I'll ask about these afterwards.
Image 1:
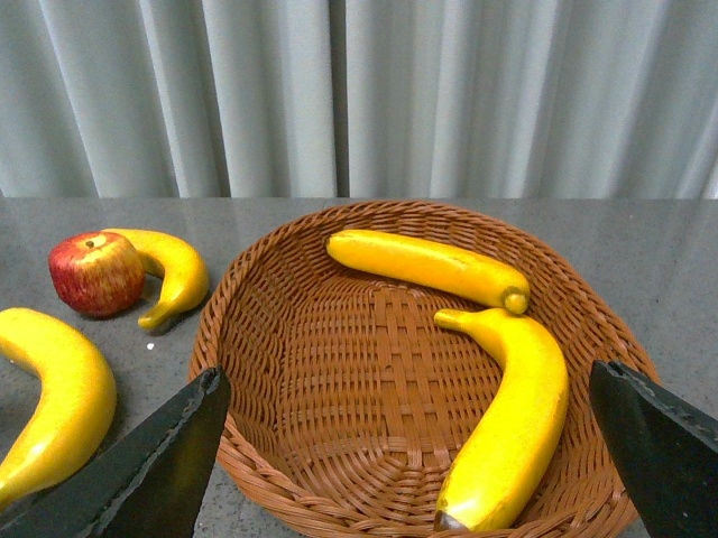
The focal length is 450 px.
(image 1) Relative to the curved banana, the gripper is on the right.
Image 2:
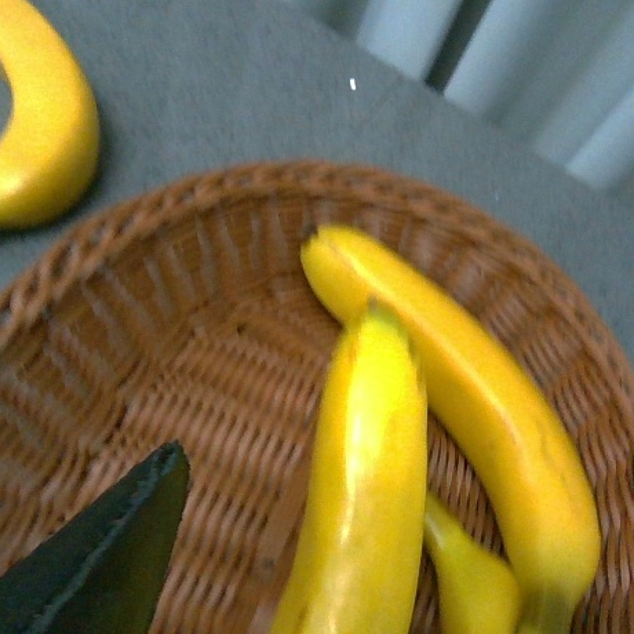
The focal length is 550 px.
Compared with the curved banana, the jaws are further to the left in the image.
